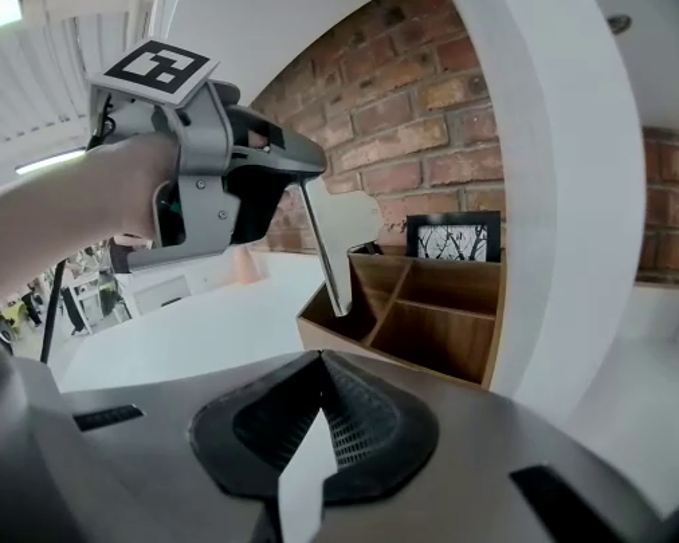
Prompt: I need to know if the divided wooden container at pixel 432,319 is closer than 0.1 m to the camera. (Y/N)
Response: N

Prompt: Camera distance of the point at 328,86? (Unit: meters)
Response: The point at 328,86 sits about 0.328 m away.

